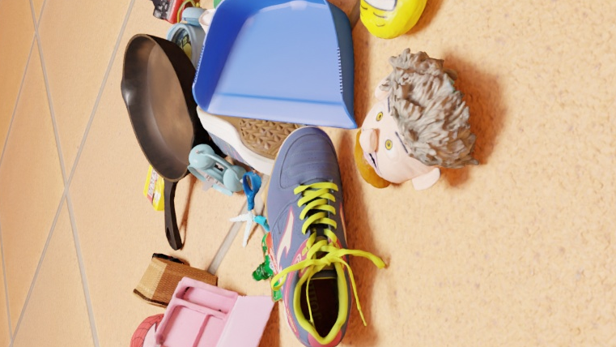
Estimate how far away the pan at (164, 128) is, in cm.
115.1
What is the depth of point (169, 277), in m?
1.05
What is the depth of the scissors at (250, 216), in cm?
98.6
